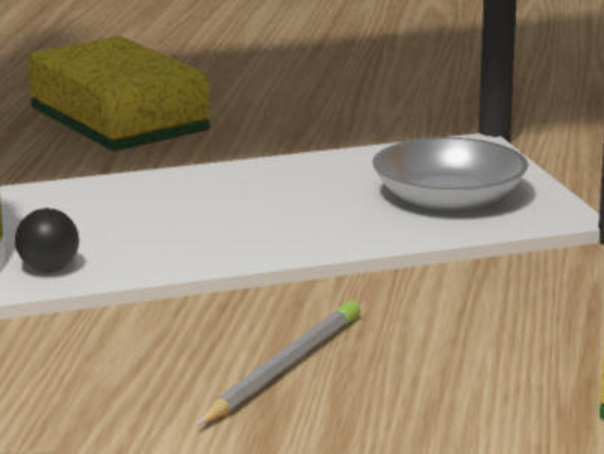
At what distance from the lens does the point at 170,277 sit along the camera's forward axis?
817 millimetres

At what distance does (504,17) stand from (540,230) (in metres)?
0.154

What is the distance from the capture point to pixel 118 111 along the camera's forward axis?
989 millimetres

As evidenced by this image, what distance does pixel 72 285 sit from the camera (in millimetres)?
808

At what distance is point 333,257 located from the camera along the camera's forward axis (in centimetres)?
83.7

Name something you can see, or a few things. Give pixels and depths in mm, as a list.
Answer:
- bowl (449, 172): 927 mm
- pencil (281, 362): 734 mm
- ball (46, 239): 805 mm

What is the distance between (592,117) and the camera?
104.6 centimetres

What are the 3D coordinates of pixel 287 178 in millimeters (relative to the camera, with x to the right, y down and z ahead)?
(-8, -25, 936)

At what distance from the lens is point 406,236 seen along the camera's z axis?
2.823 ft

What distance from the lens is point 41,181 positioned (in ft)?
3.127

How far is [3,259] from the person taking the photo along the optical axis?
0.826 meters

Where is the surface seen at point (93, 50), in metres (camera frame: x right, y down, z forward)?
(-0.123, -0.104, 1.063)
